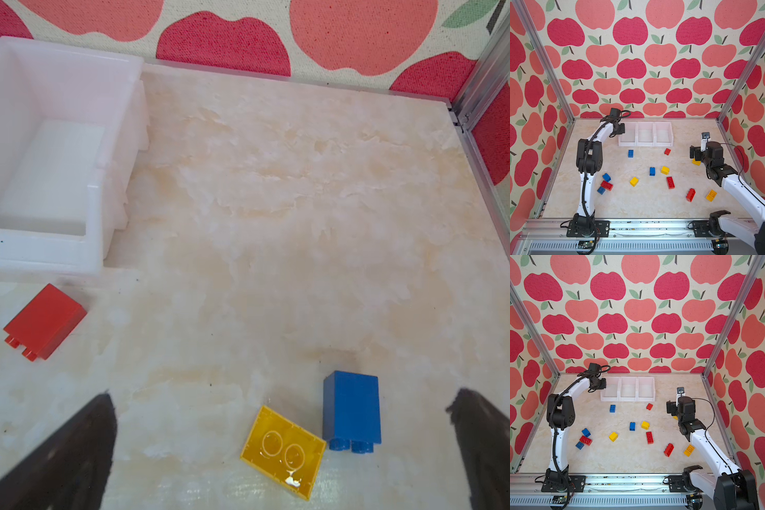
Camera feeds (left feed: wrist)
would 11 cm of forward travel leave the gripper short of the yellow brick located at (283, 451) no
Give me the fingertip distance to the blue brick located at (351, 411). 6.5 in
